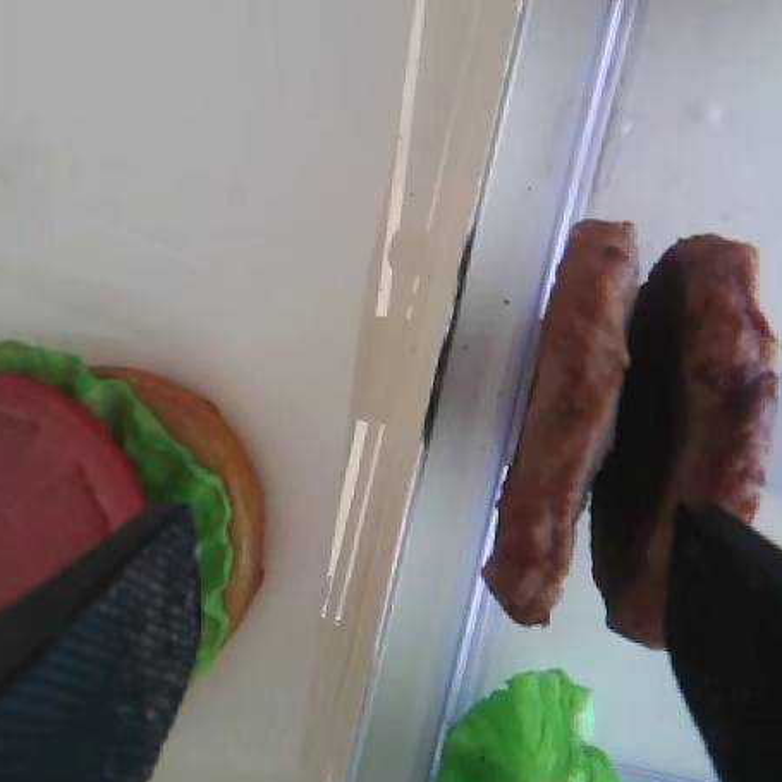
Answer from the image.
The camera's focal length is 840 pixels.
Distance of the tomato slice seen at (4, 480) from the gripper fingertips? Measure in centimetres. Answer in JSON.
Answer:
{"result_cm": 14.7}
